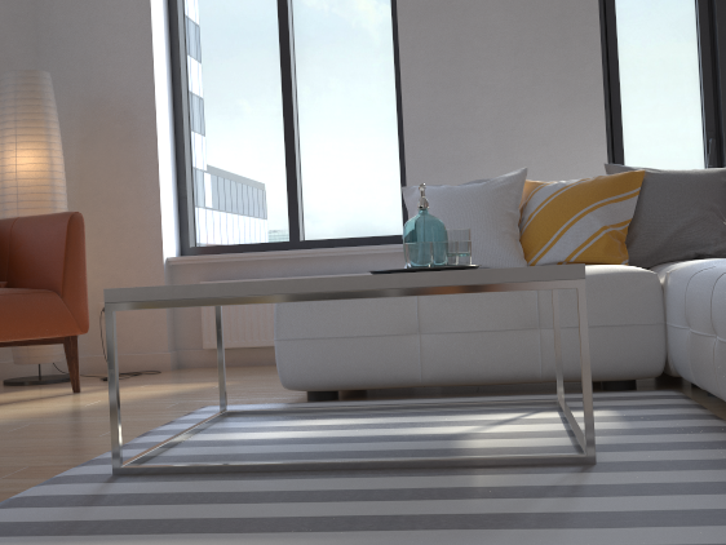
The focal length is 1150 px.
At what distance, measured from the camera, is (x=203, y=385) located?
16.5 ft

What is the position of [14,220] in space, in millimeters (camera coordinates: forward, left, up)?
(5146, 1589, 238)

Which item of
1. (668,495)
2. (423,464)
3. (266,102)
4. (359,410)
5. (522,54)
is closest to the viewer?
(668,495)

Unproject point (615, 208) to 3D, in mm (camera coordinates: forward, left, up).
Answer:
(4582, -993, 253)

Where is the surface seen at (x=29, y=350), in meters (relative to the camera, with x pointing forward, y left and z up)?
(5.52, 1.63, -0.38)

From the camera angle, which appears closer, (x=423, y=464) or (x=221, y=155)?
(x=423, y=464)

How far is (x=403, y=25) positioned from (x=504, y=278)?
357 cm

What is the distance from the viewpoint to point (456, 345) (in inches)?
157

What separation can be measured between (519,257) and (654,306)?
76 centimetres

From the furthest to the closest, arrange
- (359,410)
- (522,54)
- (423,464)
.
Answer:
(522,54)
(359,410)
(423,464)

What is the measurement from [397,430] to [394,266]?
114 inches

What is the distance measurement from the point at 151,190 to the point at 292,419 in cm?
277

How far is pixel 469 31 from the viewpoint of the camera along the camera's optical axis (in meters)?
5.83

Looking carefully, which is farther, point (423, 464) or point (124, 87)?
point (124, 87)

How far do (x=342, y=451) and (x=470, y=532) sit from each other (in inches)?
38.4

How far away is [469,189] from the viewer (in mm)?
4749

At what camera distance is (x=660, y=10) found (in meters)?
6.18

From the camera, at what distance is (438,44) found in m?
5.84

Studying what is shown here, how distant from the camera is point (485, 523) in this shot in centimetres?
196

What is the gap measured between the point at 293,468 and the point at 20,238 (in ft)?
9.50

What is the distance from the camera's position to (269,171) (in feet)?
21.0

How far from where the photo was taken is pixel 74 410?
4.24 meters

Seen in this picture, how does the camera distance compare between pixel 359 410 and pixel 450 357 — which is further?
pixel 450 357
